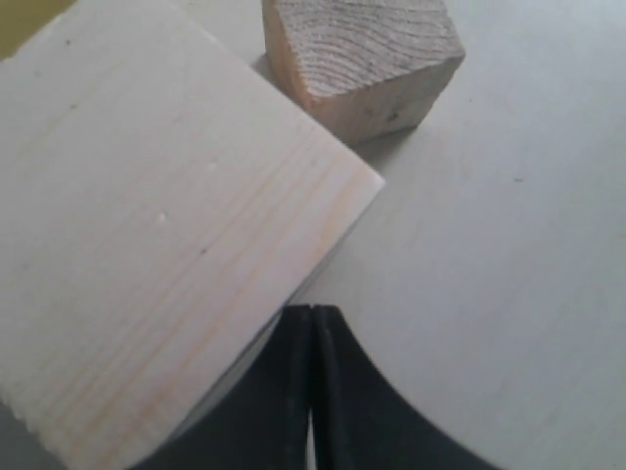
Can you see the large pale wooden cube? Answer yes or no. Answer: yes
